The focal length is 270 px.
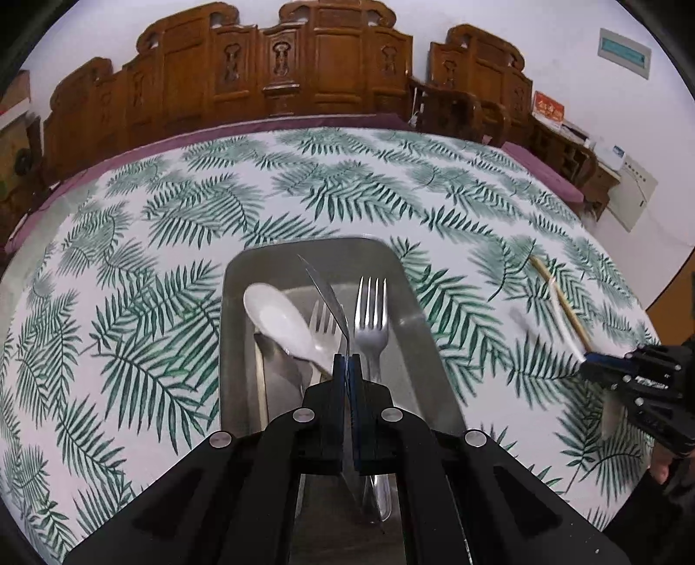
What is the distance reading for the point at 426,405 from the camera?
162 millimetres

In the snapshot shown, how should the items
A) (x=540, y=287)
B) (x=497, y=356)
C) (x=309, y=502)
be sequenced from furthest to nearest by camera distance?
(x=540, y=287), (x=497, y=356), (x=309, y=502)

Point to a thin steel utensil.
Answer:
(324,289)

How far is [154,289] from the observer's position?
0.22 meters

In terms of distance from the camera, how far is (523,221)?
35.3 cm

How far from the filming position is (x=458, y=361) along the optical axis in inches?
7.78

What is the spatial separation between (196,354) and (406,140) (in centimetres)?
57.5

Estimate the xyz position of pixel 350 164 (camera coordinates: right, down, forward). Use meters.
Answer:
(0.006, -0.211, 0.396)

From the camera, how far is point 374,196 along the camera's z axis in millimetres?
335

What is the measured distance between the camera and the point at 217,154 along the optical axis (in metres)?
0.42

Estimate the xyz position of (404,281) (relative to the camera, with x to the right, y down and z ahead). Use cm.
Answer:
(4.0, -1.0, 18.4)

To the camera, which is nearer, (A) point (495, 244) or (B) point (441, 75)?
(A) point (495, 244)

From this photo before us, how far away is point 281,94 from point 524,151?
1231 mm

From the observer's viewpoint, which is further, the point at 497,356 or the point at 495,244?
the point at 495,244

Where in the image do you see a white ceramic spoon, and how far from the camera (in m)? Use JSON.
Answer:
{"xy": [278, 320], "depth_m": 0.180}

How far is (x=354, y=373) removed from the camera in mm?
109

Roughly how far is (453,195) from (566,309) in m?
0.23

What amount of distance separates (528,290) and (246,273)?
0.29 meters

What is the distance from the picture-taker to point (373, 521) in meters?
0.12
